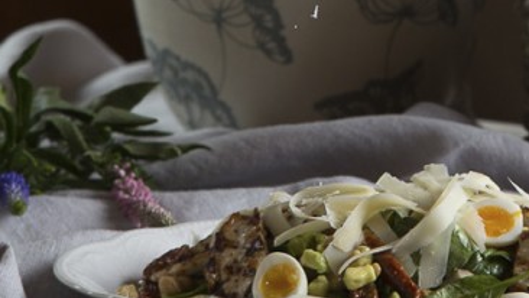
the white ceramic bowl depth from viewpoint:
1.74 m
